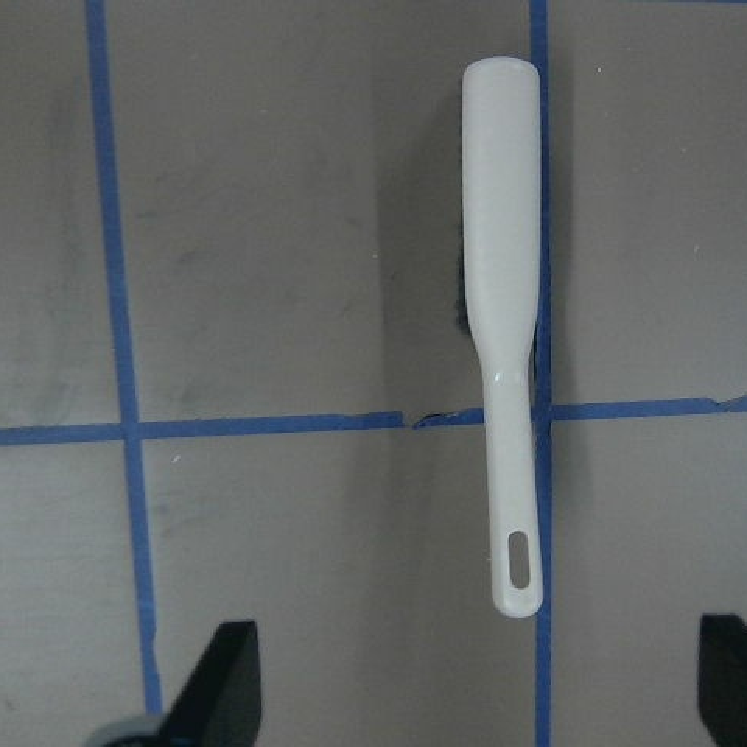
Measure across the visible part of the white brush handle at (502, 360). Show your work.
True size ≈ 27.2 cm
Endpoints: (500, 58), (504, 613)
Apparent size = √((504 − 500)² + (613 − 58)²) = 555 px
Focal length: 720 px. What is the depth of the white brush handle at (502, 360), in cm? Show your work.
Depth = focal length × true size ÷ apparent size = 720 × 27.2 ÷ 555 = 35.3 cm
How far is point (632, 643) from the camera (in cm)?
45.9
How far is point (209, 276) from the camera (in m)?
0.40
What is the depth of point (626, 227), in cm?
42.1
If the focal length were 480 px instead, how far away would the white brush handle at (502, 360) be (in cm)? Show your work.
Depth = focal length × true size ÷ apparent size = 480 × 27.2 ÷ 555 = 23.5 cm
